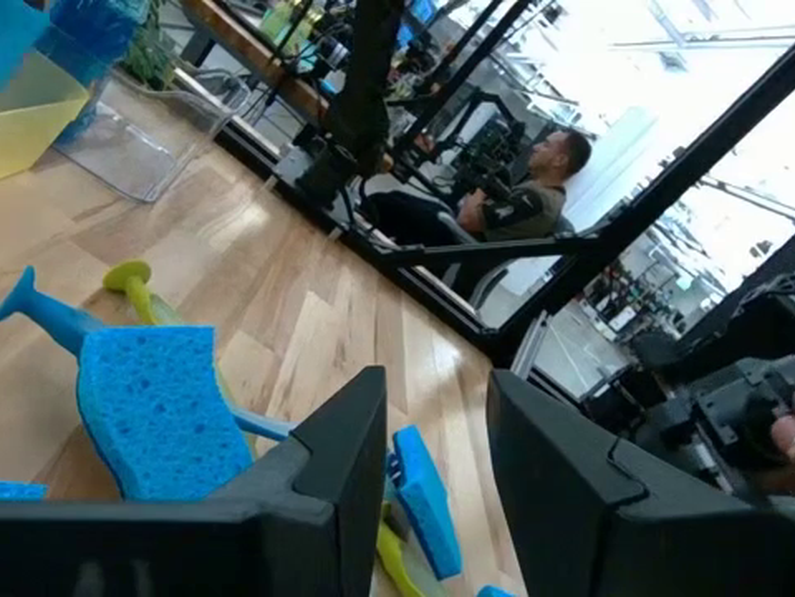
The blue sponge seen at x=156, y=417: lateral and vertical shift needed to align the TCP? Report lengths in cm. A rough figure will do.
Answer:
Roughly 12cm to the left and 8cm down.
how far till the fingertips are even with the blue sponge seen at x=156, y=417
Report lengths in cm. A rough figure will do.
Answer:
12cm more.
